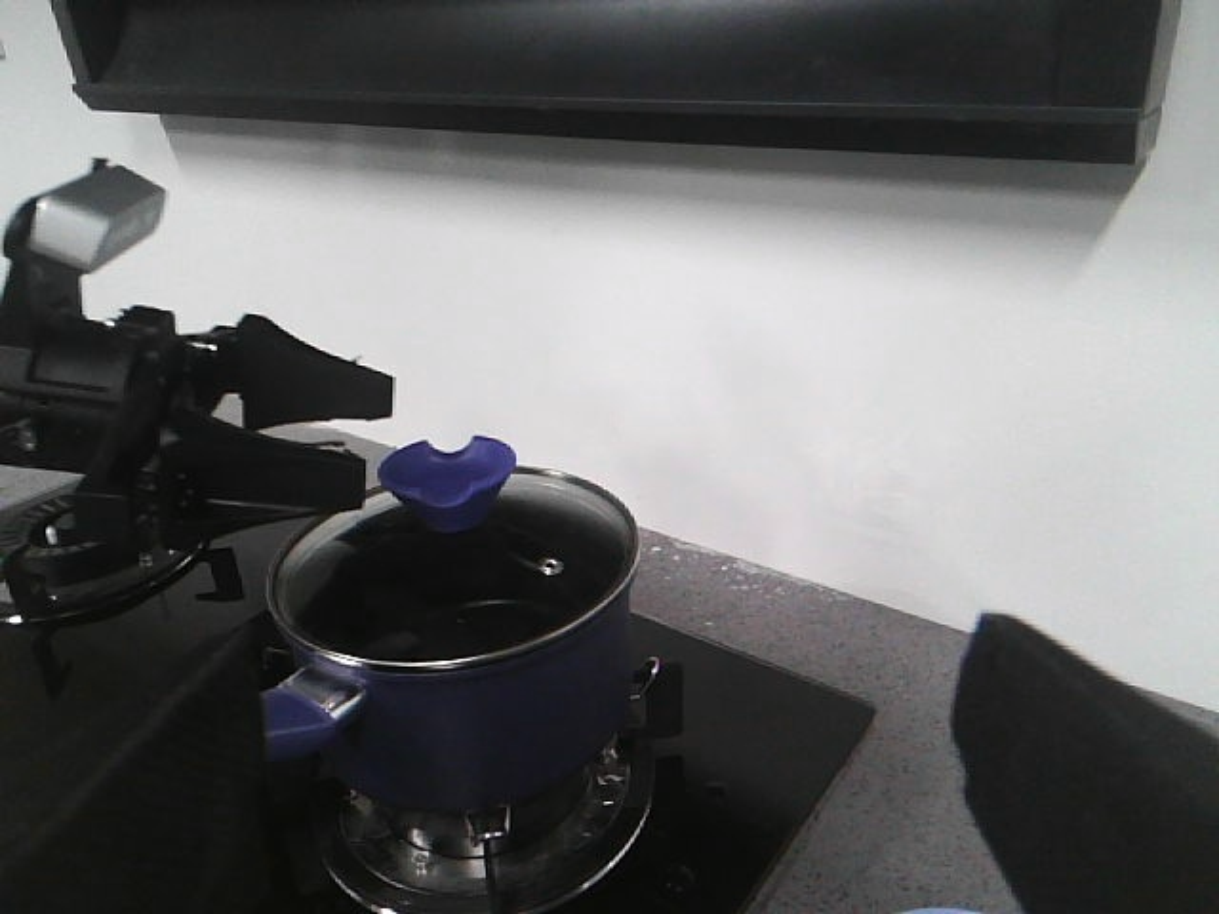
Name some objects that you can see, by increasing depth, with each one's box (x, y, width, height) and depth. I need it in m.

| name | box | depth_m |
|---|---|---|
| blue cooking pot | [263, 468, 377, 341] | 0.362 |
| black range hood | [53, 0, 1128, 164] | 0.379 |

